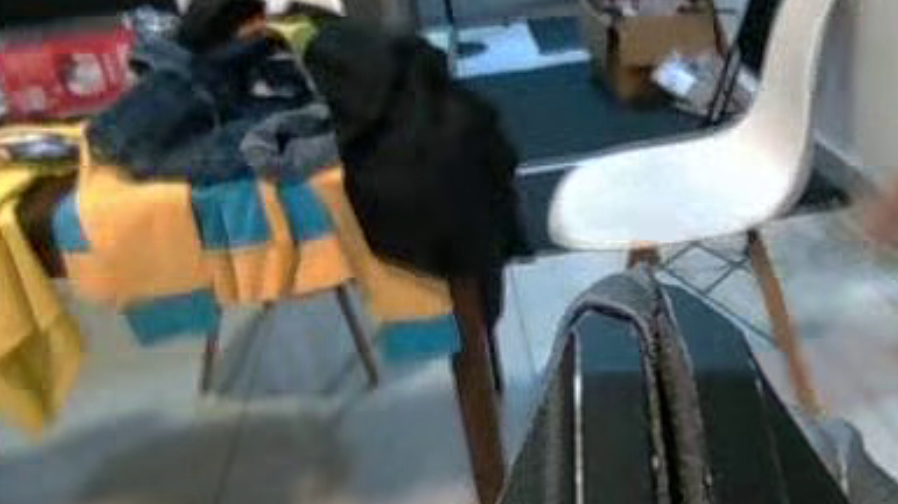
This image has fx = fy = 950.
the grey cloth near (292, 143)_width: 0.09 metres
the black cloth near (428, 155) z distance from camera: 0.95 metres
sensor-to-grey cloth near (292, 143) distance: 0.93 metres
